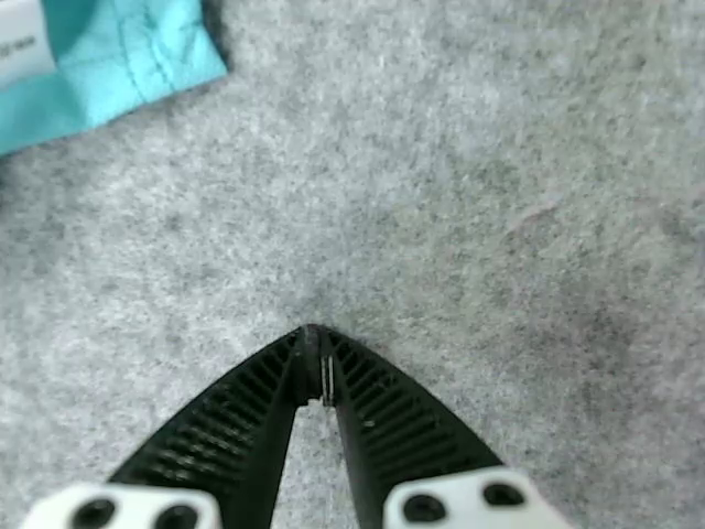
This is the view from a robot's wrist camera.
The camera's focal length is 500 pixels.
Between the spot at pixel (49, 333) and the teal shirt at (98, 56), the object deeper in the scene is the spot at pixel (49, 333).
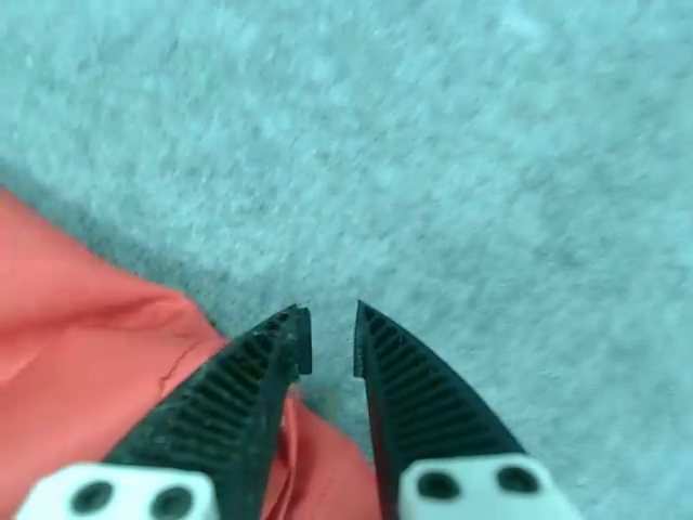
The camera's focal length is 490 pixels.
Between the spot at pixel (305, 25) and the spot at pixel (380, 418), the object deeper in the scene is the spot at pixel (305, 25).
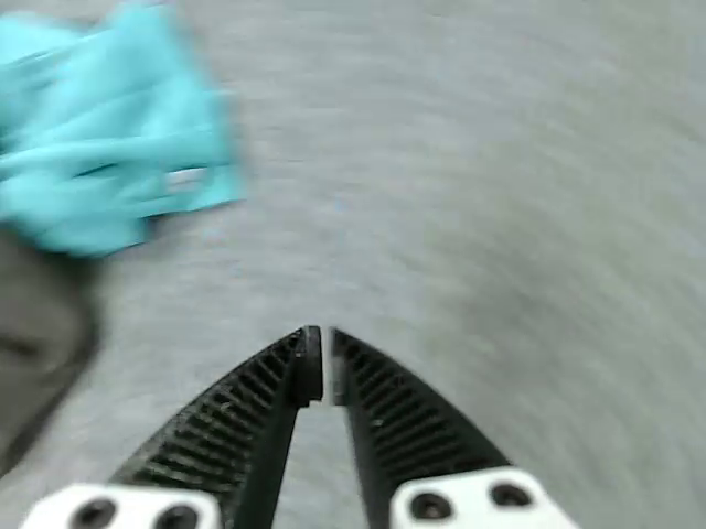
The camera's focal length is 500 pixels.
Between the spot at pixel (381, 451) and the dark grey shirt at (33, 343), the object deeper in the scene is the dark grey shirt at (33, 343).
